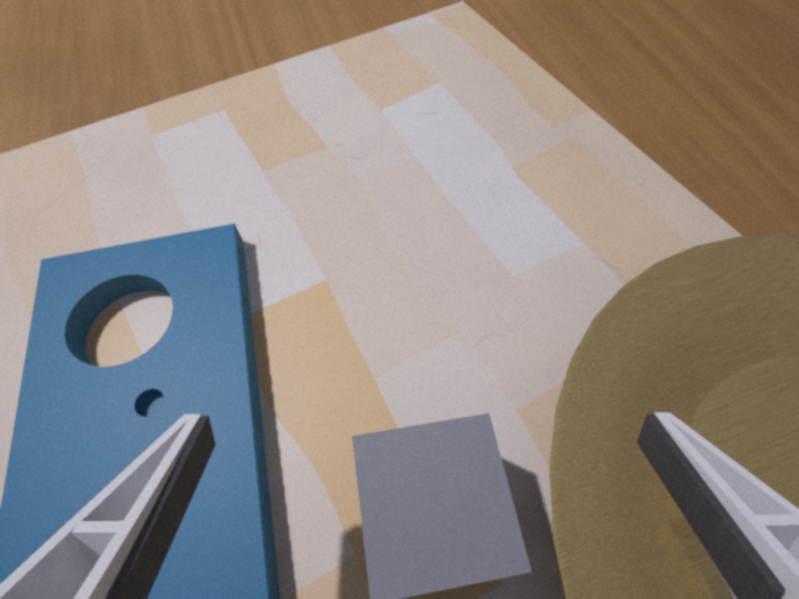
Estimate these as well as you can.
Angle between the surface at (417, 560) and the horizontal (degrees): 0 degrees
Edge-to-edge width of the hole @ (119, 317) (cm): 3.9 cm
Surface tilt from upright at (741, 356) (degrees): 70 degrees
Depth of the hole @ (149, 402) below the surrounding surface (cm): 0.5 cm
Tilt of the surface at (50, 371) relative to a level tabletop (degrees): 0 degrees
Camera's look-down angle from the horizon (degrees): 61 degrees
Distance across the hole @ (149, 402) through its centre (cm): 1.0 cm
